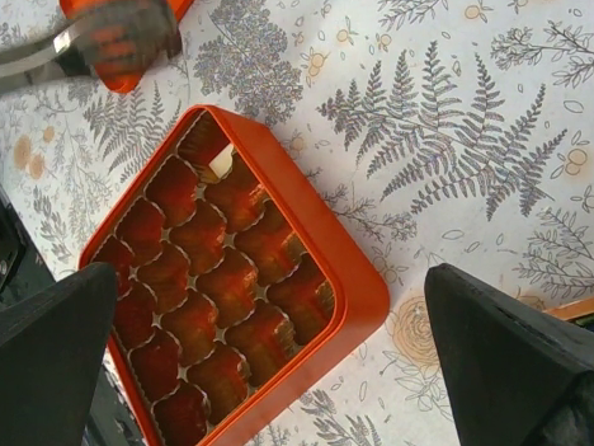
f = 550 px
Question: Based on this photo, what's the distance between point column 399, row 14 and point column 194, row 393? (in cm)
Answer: My estimate is 28 centimeters.

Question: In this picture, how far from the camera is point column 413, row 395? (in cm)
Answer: Around 33 centimeters.

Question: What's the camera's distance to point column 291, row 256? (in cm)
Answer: Point column 291, row 256 sits about 36 centimeters away.

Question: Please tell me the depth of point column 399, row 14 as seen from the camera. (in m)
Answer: The depth is 0.35 meters.

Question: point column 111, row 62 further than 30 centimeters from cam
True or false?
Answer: false

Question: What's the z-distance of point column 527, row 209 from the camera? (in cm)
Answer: Around 30 centimeters.

